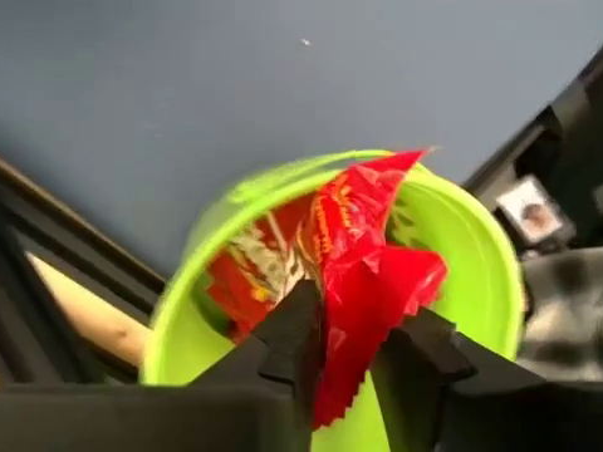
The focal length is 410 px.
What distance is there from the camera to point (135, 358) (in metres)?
0.23

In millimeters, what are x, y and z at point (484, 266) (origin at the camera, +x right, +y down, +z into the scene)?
(76, 17, 169)

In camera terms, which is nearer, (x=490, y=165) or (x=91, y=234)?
(x=91, y=234)

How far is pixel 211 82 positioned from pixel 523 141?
213 mm

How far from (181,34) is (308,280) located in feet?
0.53

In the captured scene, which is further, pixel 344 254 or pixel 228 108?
pixel 228 108

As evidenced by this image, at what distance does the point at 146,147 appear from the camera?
214 millimetres

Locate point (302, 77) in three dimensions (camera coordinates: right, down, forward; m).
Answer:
(0.000, -0.082, 0.226)

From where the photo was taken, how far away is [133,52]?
0.649ft

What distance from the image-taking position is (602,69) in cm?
28.2

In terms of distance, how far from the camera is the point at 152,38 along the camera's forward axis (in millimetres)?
198

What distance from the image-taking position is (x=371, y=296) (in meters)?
0.08

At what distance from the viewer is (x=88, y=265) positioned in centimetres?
21.0

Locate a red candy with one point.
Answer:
(366, 256)

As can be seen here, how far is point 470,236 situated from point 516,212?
165mm

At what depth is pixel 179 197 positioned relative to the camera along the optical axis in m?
0.23

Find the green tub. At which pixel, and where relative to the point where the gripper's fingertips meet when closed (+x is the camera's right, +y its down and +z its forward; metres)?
(485, 263), offset (0.066, -0.005, 0.058)

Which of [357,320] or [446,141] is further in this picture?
[446,141]

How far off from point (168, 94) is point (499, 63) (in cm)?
20.4
